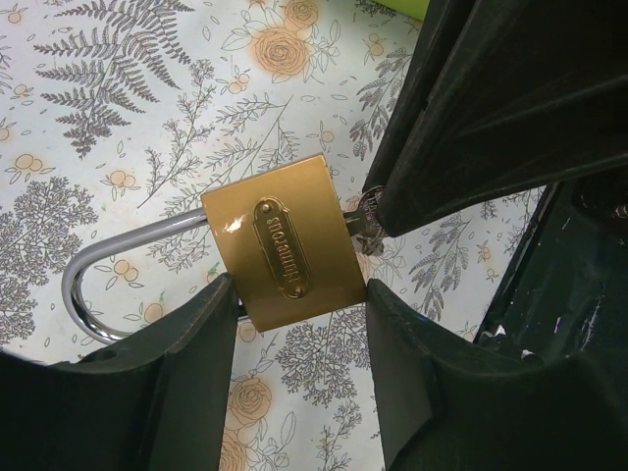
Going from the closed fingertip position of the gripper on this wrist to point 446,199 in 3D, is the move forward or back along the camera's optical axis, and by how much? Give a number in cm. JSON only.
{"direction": "back", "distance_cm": 3.0}

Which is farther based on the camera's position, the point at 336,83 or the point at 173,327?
the point at 336,83

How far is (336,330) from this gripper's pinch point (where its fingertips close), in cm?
12.1

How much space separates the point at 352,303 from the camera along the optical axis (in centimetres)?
14.2

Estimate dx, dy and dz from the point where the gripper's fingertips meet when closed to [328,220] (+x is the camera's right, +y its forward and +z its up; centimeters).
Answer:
(0.9, -1.7, 2.4)

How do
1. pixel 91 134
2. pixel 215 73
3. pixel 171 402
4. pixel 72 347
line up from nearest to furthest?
pixel 171 402 → pixel 72 347 → pixel 91 134 → pixel 215 73

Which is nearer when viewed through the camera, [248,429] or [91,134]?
[248,429]

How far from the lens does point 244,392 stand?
0.24m

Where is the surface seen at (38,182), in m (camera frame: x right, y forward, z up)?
(-0.175, 0.249, 0.037)

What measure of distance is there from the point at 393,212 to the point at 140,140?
21.1 centimetres

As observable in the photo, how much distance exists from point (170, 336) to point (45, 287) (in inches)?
7.89

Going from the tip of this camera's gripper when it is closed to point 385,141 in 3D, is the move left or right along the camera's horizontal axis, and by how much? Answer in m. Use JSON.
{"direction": "right", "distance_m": 0.028}

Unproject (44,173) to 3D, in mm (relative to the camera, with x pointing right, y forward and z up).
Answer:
(-173, 251, 43)

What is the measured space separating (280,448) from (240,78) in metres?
0.26

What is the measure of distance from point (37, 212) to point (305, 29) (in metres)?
0.23

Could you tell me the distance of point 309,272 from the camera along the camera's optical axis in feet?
0.45

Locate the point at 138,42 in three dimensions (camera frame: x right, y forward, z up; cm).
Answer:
(-12.2, 27.9, 14.4)

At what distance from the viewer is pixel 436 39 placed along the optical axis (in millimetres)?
111

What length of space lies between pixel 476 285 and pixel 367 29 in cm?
21.9

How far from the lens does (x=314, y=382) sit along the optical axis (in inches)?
9.92

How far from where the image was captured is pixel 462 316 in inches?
10.87

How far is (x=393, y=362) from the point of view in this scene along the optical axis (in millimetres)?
101

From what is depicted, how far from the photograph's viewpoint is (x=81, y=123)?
261 millimetres

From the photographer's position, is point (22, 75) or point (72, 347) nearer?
point (72, 347)

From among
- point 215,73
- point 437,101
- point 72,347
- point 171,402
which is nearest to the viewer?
point 171,402

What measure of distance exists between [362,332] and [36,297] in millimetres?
209

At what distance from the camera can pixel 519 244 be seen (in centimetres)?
29.5
